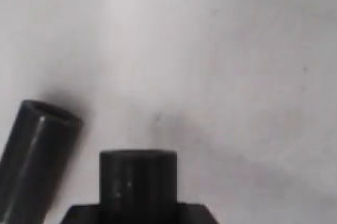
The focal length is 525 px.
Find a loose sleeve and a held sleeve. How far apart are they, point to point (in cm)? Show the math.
Loose sleeve: at (32, 166), depth: about 13.3 cm
Held sleeve: at (136, 192), depth: about 10.8 cm
Offset in the image plane: about 2.6 cm
Depth offset = 13.3 - 10.8 = 2.5 cm
Total distance = sqrt(offset in the image plane^2 + depth offset^2) = sqrt(2.6^2 + 2.5^2) = 3.6 cm
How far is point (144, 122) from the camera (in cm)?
13.7
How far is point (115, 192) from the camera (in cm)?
10.9
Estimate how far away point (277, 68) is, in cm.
12.7
